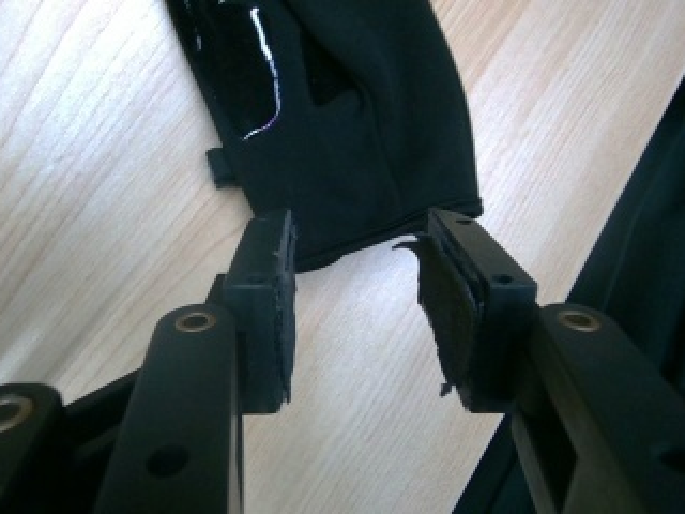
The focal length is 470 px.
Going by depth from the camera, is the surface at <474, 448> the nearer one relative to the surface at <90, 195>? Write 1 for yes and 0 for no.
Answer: 0
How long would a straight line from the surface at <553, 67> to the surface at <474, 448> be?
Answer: about 16.6 cm
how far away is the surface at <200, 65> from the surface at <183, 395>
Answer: about 13.8 cm
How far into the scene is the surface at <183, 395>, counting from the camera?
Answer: about 6.0 cm
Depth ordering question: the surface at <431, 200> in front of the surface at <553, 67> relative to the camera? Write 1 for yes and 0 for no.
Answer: 1
